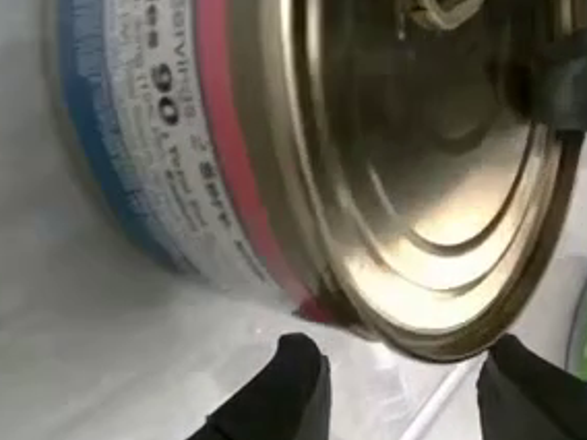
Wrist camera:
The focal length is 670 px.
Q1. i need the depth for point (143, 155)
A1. 8.5cm

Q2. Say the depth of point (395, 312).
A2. 8.8cm

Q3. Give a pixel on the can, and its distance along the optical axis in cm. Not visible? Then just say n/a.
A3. (333, 104), 7.6cm

